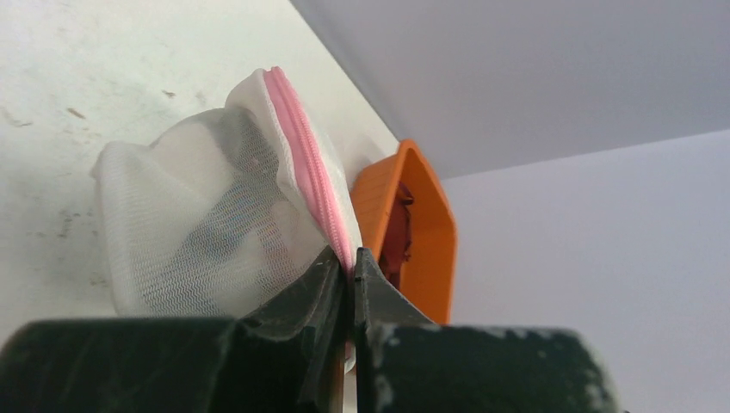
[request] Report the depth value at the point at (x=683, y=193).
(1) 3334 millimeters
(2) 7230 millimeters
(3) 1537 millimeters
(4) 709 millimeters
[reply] (4)
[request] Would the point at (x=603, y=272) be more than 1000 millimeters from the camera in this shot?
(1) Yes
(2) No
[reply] (2)
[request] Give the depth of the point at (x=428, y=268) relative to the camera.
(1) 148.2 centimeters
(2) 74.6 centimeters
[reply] (2)
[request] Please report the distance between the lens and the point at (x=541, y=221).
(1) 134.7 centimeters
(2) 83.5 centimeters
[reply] (2)
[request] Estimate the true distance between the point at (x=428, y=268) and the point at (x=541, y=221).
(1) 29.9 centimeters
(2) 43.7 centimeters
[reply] (1)
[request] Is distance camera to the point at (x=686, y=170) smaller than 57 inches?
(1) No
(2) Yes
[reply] (2)
